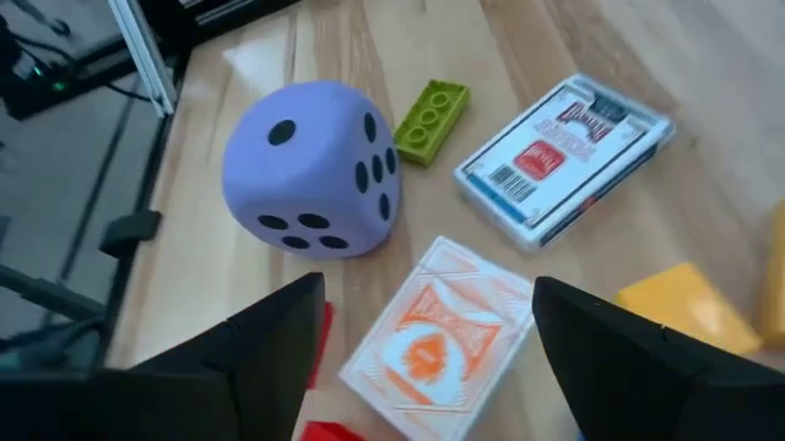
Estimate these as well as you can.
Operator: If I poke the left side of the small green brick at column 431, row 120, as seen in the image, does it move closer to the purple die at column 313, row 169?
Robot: no
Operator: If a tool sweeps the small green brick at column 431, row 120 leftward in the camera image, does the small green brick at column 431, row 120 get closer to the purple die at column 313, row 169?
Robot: yes
